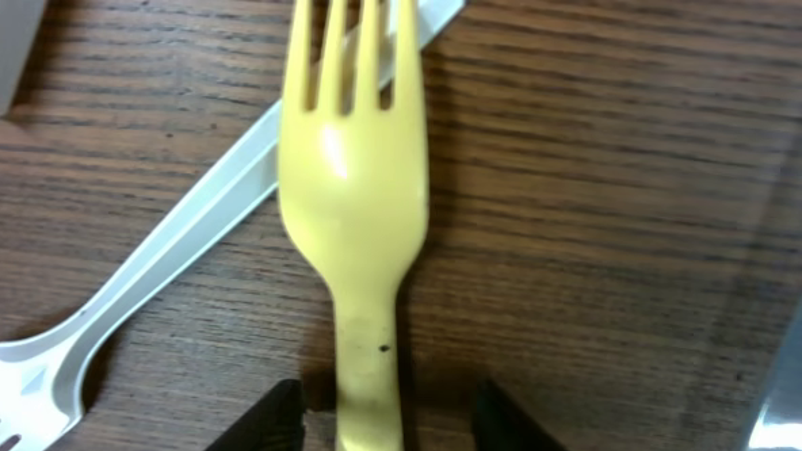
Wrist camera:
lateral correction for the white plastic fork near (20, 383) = left
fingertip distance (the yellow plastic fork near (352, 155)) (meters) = 0.054
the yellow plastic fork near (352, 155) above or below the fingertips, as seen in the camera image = above
